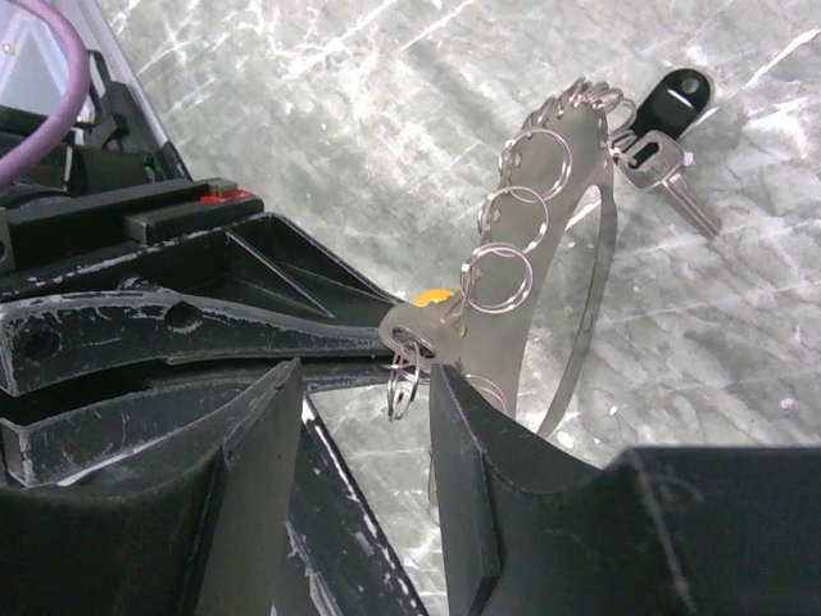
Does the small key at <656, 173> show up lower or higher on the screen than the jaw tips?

higher

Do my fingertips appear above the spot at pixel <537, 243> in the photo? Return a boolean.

false

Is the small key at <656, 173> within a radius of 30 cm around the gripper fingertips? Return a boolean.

true

